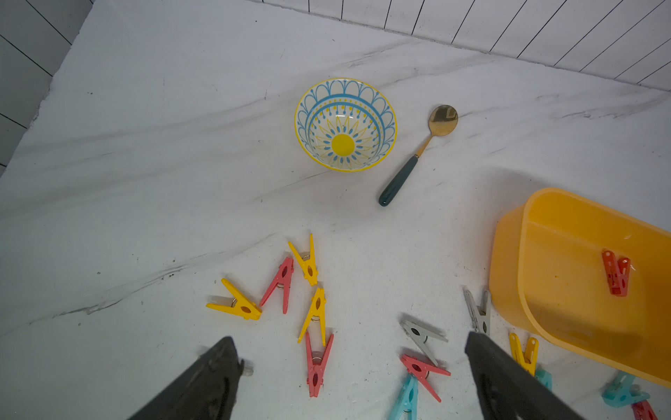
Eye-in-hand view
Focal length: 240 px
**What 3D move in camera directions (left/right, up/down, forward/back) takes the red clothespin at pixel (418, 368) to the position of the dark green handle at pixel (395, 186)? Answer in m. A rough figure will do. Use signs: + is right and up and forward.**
-0.01, 0.19, 0.05

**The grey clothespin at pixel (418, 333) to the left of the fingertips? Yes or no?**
no

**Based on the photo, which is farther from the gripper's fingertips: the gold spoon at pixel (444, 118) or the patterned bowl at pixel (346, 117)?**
gold spoon

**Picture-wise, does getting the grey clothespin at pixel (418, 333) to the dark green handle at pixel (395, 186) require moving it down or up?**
up

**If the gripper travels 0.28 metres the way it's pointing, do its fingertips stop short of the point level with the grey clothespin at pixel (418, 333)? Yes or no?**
no

